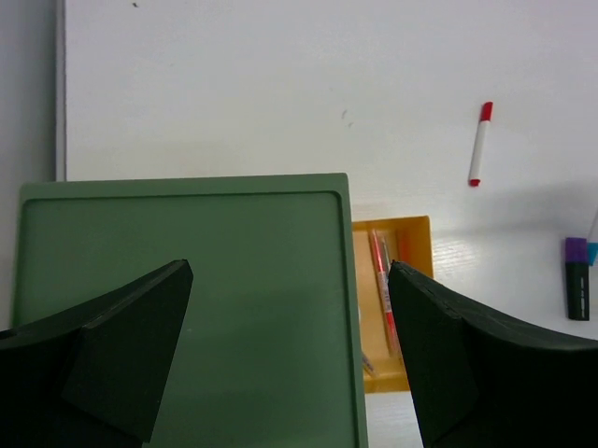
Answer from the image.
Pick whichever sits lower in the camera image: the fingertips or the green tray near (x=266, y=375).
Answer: The green tray near (x=266, y=375)
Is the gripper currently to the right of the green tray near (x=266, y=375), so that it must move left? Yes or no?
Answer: Yes
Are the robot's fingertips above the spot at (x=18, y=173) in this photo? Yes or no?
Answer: No
